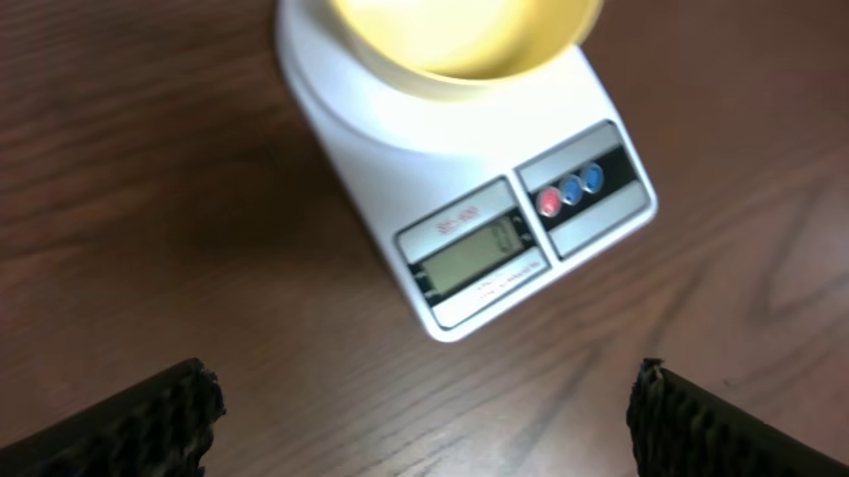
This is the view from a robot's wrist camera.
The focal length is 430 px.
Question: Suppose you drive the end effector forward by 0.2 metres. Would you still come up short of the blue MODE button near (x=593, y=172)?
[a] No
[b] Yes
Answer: a

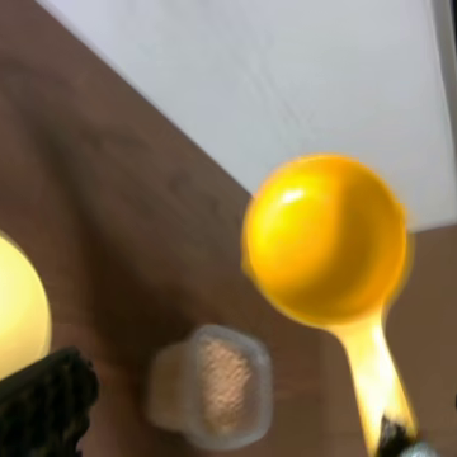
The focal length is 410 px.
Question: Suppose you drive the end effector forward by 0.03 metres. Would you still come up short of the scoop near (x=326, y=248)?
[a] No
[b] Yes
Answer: b

